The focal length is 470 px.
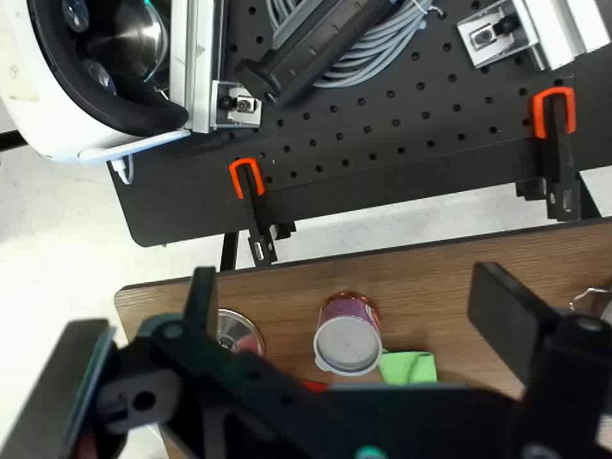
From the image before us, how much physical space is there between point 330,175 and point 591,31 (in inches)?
8.90

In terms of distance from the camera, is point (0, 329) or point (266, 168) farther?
point (0, 329)

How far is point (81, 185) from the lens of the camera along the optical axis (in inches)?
51.93

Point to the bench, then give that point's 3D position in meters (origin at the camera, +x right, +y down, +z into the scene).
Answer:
[425, 280], at (0.122, 0.052, 0.493)

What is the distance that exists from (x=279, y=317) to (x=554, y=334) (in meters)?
0.419

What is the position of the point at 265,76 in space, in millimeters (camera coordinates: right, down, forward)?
(-34, -126, 384)

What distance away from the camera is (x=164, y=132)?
0.394 m

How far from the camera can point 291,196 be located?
47.0 cm

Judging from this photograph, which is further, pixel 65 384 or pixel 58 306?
pixel 58 306

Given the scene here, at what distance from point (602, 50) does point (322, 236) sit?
91.4cm

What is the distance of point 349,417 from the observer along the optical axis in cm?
8.3

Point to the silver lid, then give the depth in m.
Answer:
(239, 330), 0.533 m

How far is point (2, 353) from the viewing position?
62.59 inches

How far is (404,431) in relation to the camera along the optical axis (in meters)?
0.084

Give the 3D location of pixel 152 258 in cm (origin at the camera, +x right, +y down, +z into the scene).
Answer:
(-45.5, 8.6, 135.3)

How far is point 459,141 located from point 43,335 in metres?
1.572

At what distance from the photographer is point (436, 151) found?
432mm

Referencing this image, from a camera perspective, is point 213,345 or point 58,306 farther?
point 58,306

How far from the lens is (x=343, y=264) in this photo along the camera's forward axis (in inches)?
19.49
